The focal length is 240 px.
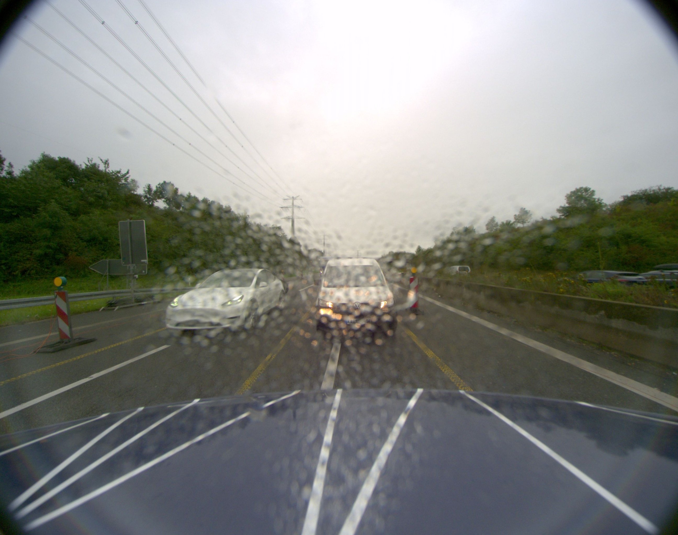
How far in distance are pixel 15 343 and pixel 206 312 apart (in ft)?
16.9

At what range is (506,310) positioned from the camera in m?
6.88

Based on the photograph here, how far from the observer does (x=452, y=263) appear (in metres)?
70.3

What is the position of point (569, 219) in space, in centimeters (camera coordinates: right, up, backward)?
(4759, 1055, -4946)

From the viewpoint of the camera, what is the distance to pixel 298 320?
25.6ft

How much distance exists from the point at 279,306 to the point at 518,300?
7.30 m

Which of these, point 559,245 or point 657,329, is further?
point 559,245

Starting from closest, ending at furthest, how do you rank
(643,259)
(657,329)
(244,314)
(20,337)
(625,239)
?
1. (657,329)
2. (244,314)
3. (20,337)
4. (643,259)
5. (625,239)

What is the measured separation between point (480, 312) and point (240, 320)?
7.35 m

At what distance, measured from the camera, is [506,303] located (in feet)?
22.8

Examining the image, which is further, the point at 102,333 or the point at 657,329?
the point at 102,333

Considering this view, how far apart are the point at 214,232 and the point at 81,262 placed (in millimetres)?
21890

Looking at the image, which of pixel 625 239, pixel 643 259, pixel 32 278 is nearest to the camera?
pixel 32 278

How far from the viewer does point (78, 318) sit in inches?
352

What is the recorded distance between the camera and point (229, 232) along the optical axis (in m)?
47.7

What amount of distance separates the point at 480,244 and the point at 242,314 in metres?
69.5

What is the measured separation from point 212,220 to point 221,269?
64.4ft

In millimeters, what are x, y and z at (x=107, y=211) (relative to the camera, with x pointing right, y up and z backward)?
(-30164, 7512, -30819)

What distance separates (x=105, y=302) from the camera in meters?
11.4

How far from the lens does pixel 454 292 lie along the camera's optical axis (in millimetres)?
10584

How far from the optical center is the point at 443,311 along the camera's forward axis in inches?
332

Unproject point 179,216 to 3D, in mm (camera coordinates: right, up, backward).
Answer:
(-26016, 8601, -38498)

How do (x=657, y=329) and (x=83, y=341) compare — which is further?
(x=83, y=341)
